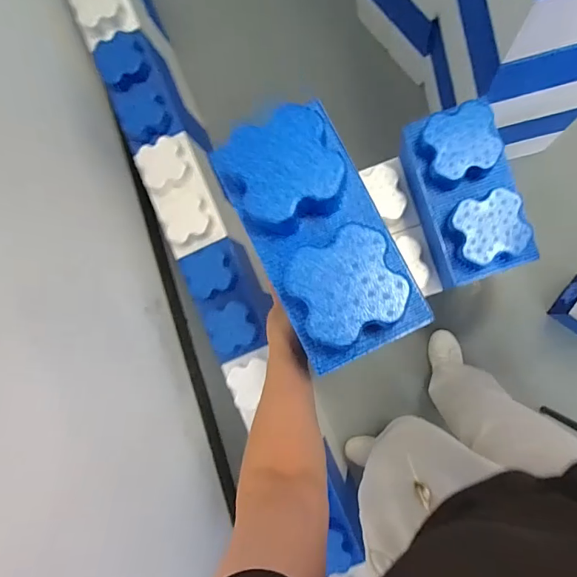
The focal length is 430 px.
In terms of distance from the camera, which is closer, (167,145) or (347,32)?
(167,145)

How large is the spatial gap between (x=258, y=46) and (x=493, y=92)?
1.452 m

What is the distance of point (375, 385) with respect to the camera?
138.7 cm

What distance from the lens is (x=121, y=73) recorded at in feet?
4.009

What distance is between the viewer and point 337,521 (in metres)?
1.022

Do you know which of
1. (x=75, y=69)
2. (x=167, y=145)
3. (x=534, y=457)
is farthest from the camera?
(x=75, y=69)

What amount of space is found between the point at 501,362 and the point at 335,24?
1581mm

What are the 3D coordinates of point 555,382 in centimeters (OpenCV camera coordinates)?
(84.9, 30.3, 127.2)

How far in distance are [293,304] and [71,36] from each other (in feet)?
4.778

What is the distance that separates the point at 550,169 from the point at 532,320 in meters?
0.462

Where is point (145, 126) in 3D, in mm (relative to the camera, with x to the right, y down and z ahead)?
(-375, -424, 1221)

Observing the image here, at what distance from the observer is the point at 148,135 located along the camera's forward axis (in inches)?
47.75

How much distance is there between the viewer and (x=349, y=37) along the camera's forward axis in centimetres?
196.7

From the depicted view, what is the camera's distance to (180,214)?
3.789 feet

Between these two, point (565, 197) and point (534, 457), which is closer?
point (534, 457)

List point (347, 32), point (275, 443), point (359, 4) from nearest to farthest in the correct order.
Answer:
1. point (275, 443)
2. point (359, 4)
3. point (347, 32)

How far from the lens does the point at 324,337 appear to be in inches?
17.33

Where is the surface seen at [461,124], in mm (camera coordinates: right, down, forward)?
(287, -265, 703)

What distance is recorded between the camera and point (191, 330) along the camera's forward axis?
1517 millimetres

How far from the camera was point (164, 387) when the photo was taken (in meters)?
1.261

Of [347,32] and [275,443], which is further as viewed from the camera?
[347,32]

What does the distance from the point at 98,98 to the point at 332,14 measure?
3.429ft

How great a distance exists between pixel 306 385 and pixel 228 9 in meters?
1.893
